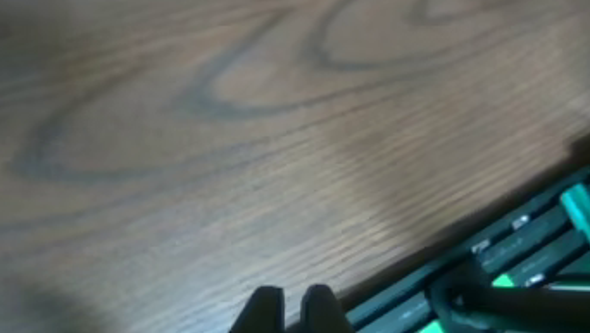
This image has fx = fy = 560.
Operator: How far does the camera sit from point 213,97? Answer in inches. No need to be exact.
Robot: ~15 in
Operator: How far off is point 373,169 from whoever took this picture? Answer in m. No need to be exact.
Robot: ~0.41 m
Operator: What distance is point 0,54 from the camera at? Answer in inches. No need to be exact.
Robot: ~14 in
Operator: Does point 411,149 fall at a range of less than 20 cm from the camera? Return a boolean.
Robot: False
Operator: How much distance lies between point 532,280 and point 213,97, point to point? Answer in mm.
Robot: ~258 mm
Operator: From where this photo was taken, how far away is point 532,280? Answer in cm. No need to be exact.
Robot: ~40 cm
